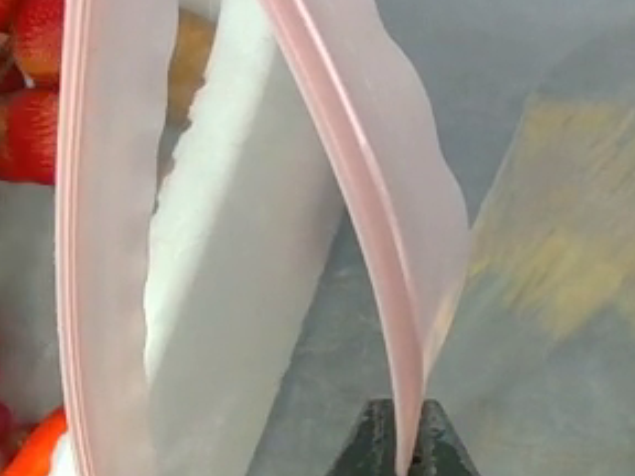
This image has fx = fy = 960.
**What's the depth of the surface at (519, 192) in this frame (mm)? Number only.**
352

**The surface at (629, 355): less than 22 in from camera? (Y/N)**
Y

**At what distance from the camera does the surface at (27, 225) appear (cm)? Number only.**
43.3

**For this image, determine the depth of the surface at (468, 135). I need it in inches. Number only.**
14.3

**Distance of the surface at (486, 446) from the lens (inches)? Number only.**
13.2

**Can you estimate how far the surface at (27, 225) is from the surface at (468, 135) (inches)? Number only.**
7.8

